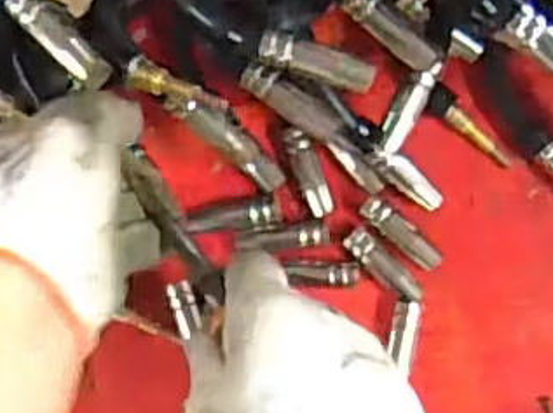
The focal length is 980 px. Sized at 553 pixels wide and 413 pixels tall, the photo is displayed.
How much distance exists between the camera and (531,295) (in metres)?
0.545

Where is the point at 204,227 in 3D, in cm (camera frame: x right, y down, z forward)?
(-4.0, 1.2, 55.5)

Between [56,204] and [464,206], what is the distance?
0.253 metres

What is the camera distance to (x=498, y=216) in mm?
549

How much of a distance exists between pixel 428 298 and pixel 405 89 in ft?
0.392

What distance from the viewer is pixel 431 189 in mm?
540

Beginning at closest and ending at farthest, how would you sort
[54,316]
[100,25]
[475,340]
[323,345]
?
[54,316], [323,345], [100,25], [475,340]

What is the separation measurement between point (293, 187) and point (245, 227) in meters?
0.036

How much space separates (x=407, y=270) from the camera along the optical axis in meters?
0.547

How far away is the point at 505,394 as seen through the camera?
0.538m

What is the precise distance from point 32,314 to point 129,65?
0.131m

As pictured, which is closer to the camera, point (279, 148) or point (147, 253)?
point (147, 253)

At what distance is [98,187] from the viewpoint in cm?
39.3

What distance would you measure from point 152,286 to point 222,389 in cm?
16.4

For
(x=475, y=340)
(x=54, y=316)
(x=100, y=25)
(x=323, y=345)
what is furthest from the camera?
(x=475, y=340)

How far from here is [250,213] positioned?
556 millimetres

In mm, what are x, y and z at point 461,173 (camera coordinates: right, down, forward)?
(103, -18, 548)

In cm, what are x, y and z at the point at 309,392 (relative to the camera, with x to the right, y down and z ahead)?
(1.3, 7.6, 39.7)

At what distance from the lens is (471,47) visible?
1.722ft

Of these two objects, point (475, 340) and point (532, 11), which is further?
point (475, 340)

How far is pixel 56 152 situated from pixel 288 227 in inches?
7.68

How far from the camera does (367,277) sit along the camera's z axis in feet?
1.811
